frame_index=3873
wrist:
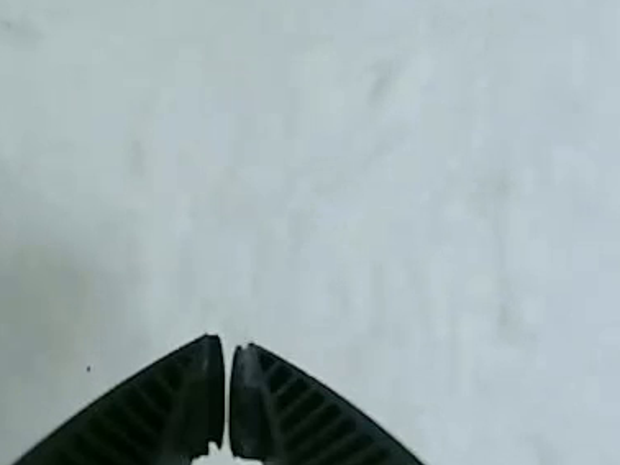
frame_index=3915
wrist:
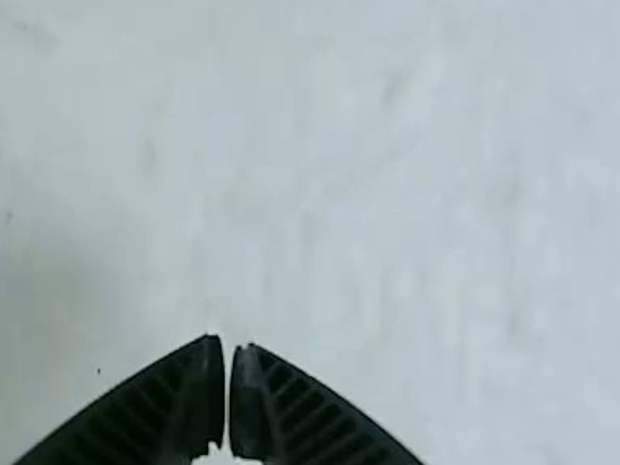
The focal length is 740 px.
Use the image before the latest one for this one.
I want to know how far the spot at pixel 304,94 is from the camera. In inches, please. 7.8
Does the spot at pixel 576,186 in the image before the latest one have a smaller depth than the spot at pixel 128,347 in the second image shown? no
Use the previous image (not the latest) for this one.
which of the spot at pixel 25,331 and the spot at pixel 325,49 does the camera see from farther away spot at pixel 325,49
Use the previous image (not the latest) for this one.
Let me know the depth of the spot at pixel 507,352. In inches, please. 7.7
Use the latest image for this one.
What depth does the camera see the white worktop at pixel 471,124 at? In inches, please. 8.1
